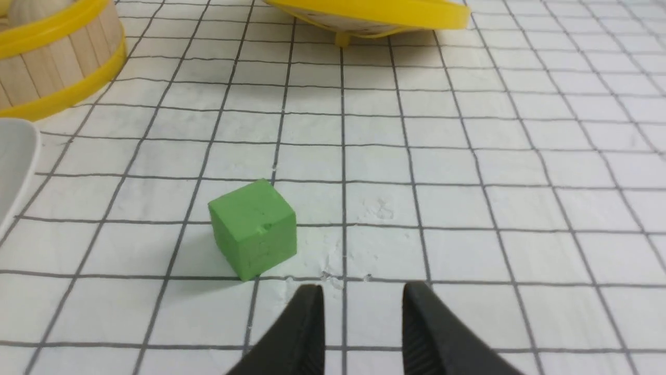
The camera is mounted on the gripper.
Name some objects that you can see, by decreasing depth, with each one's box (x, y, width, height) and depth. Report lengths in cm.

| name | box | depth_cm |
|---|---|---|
| white bowl | [0, 118, 41, 121] | 31.3 |
| green cube | [208, 179, 89, 102] | 24.3 |

